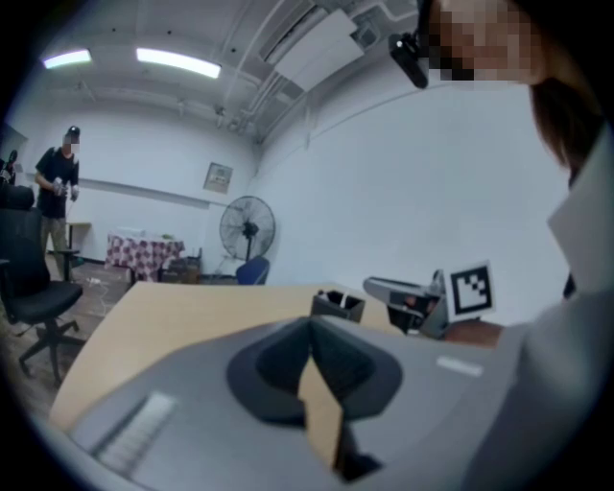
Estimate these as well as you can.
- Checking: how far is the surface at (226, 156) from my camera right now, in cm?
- 236.5 centimetres
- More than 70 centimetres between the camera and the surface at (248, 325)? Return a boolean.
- False
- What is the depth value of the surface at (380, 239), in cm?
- 75.6 centimetres
